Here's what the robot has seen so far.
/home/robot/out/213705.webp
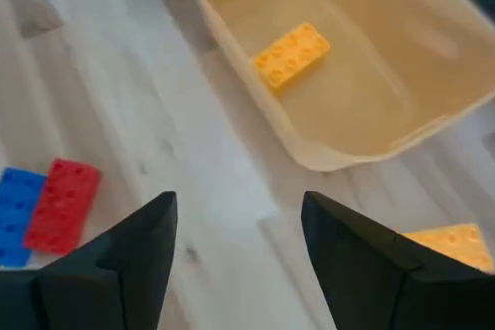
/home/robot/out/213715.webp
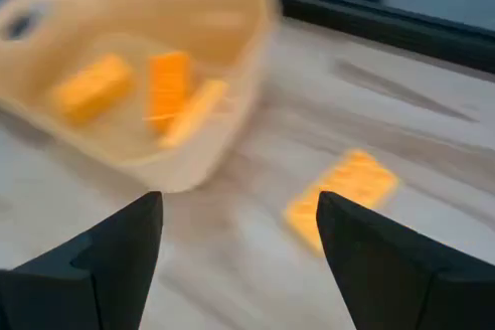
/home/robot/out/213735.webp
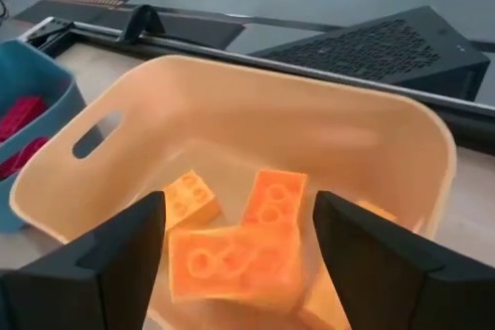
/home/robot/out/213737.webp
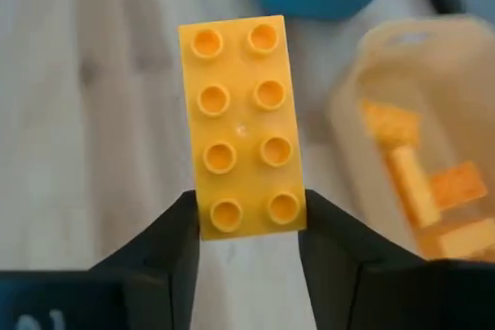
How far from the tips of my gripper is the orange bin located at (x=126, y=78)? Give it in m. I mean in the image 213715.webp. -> 0.209
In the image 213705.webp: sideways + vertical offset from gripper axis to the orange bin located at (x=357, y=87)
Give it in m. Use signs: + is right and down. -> [+0.114, -0.008]
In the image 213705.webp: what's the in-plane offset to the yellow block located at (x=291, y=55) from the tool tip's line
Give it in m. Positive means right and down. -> [+0.055, -0.035]
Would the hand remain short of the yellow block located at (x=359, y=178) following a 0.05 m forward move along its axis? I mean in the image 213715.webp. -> Yes
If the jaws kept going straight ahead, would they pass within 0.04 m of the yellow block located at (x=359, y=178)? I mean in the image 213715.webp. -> No
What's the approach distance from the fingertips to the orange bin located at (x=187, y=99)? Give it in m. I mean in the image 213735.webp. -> 0.149
